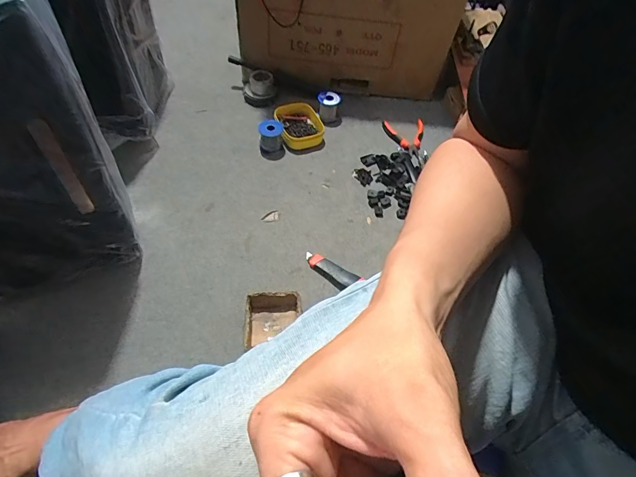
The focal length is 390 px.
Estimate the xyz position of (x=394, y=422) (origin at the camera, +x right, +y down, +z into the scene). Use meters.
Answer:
(0.027, 0.064, 0.136)

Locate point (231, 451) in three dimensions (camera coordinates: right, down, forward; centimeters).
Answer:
(-4.8, 11.7, 21.6)

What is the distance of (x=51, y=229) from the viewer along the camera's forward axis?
666 mm

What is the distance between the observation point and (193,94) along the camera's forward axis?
3.768 feet

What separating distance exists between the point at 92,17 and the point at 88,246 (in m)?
0.42

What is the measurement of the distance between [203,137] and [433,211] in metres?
0.88

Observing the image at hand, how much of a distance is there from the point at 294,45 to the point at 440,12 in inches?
15.69

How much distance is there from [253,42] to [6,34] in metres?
0.77

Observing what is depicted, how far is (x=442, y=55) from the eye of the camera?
3.680 feet

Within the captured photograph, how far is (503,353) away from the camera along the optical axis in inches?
12.02

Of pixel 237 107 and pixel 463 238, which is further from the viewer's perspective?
pixel 237 107

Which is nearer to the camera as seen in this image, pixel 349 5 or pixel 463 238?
pixel 463 238

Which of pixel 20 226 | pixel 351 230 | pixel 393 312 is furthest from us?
pixel 351 230

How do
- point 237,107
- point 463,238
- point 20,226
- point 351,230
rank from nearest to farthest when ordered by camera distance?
point 463,238, point 20,226, point 351,230, point 237,107

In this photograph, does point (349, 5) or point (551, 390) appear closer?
point (551, 390)

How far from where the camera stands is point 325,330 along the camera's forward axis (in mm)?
283

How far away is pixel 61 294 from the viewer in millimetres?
760

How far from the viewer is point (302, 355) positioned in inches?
10.41

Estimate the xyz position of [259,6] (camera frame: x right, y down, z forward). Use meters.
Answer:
(-0.148, -0.592, 0.998)

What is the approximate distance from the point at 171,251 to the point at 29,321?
282mm

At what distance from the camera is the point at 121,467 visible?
21.5 cm

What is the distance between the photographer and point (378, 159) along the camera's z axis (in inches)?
41.79

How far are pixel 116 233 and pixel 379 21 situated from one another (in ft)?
2.74
